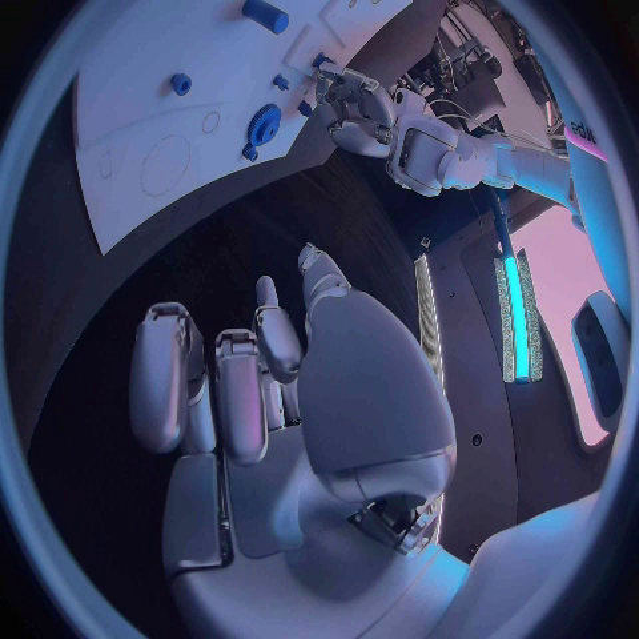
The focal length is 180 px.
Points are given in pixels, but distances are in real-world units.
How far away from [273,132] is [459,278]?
2265mm

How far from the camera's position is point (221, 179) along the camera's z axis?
24.6cm

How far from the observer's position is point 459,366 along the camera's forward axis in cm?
125.8

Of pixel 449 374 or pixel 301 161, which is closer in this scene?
pixel 301 161

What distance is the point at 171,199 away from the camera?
0.169 metres

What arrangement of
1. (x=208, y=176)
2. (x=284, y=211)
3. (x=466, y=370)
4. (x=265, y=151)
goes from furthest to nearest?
(x=466, y=370) > (x=284, y=211) > (x=265, y=151) > (x=208, y=176)

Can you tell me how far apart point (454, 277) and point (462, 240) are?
22.47 inches

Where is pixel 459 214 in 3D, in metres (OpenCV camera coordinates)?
(2.046, -1.170, 1.880)

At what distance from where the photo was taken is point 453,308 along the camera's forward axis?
1.580m

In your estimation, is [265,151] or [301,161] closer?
[265,151]

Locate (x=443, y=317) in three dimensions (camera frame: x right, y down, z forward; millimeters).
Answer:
(1380, -11, 1627)

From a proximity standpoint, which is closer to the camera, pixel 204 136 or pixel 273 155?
pixel 204 136

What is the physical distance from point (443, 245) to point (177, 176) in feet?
9.390

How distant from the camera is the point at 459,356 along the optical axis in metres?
1.303

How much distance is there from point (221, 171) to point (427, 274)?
2.509 meters

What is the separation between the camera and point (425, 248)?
7.475 feet

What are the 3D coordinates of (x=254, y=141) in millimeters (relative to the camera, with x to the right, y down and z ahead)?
(-89, -211, 210)

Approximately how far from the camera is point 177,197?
17.9 centimetres

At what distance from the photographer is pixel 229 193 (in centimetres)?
30.8

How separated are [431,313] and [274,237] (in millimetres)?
1895

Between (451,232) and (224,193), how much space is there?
2.877 m

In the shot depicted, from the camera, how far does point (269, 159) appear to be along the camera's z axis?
1.058 feet

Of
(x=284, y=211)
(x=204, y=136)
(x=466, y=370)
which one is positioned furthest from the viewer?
(x=466, y=370)
